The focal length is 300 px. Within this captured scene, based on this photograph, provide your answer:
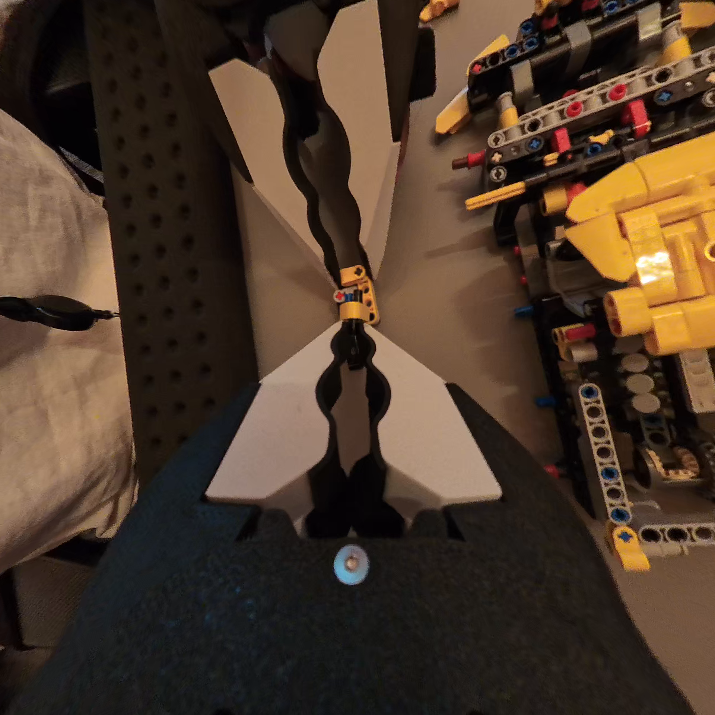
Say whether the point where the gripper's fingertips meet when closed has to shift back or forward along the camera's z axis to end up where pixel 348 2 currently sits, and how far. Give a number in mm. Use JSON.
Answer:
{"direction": "back", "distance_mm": 51}

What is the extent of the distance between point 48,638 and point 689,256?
0.531 m

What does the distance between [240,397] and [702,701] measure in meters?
0.251

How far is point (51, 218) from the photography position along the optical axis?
21.9 cm

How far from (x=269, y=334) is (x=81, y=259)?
173 mm

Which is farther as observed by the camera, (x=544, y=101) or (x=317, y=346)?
(x=544, y=101)

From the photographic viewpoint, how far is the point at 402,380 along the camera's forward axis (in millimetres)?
97

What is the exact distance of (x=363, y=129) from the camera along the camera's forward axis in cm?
12.1

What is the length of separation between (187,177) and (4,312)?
0.134 metres

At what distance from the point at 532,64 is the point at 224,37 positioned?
0.434ft

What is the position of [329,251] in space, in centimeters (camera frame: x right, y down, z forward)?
(-1.5, -5.5, 15.6)

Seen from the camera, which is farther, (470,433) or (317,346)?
(317,346)

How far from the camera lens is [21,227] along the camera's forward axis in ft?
0.676

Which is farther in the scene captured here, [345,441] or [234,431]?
[345,441]

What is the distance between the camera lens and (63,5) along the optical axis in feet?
0.899

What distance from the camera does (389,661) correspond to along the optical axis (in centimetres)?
4.0

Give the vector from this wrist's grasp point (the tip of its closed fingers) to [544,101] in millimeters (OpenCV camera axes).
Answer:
(96, -116, 1)

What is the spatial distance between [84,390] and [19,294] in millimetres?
79

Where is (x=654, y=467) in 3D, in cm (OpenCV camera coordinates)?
(12.6, 4.7, 12.8)

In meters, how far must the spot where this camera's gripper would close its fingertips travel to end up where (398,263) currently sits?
0.057

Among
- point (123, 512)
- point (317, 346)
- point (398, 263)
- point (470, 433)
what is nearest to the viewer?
point (470, 433)

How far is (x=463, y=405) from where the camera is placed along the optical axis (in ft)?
0.286

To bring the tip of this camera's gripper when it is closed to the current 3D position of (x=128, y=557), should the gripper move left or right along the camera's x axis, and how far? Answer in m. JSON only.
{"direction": "left", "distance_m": 0.041}

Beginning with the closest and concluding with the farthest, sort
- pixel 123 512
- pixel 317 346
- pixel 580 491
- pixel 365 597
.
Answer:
1. pixel 365 597
2. pixel 317 346
3. pixel 580 491
4. pixel 123 512

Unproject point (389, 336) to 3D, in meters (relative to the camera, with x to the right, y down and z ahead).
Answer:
(0.020, -0.013, 0.183)

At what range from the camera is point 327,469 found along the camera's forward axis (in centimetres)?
7.1

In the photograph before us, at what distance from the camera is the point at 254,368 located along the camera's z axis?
0.666 feet
